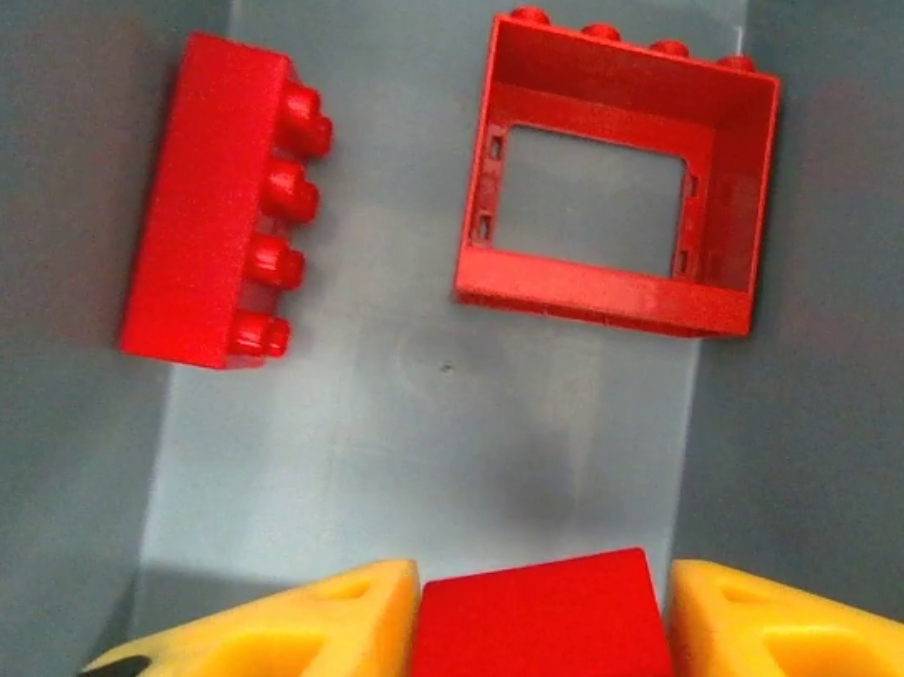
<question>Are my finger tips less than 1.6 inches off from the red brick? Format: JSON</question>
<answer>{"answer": true}</answer>
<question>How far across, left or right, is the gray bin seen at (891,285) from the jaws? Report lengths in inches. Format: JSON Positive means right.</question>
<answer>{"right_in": 2.2}</answer>
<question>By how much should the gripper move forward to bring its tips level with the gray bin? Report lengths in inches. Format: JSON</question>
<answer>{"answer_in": 1.2}</answer>
